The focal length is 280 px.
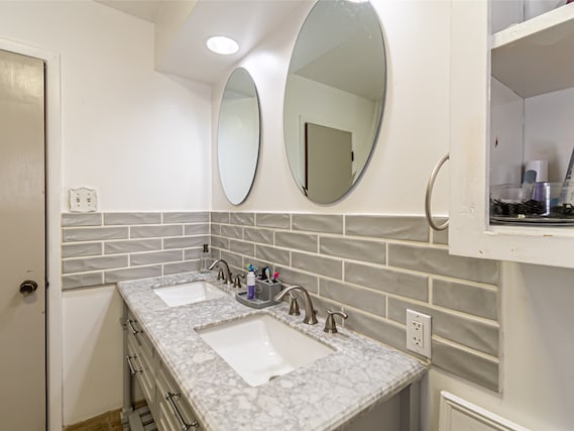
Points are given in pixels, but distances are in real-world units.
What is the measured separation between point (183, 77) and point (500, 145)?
181cm

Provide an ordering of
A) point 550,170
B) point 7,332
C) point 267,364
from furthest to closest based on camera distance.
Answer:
point 7,332 > point 267,364 > point 550,170

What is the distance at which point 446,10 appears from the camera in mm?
705

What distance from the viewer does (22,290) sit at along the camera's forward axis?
138 centimetres

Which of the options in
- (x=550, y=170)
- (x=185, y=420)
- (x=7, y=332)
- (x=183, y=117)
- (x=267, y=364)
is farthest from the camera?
(x=183, y=117)

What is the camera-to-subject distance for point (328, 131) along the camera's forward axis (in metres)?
1.07

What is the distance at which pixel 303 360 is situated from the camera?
0.94 metres

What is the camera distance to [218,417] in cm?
56

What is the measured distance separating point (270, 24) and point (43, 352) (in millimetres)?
1949

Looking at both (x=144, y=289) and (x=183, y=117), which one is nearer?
(x=144, y=289)

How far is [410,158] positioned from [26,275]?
70.4 inches

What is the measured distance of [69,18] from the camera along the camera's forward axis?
4.92 ft

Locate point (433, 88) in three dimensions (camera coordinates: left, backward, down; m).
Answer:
(-0.39, -0.74, -0.34)

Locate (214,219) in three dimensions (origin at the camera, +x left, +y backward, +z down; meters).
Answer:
(0.47, -1.85, 0.03)

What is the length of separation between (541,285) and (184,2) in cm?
167

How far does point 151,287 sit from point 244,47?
4.45 feet

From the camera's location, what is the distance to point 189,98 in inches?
72.4

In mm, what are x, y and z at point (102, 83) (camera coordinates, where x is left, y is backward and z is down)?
(1018, -1576, -731)

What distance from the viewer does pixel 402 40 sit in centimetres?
81

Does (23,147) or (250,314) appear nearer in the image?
(250,314)

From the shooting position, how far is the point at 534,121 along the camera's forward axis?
612 mm

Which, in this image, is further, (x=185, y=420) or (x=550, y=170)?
(x=185, y=420)

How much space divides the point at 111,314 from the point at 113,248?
37 centimetres
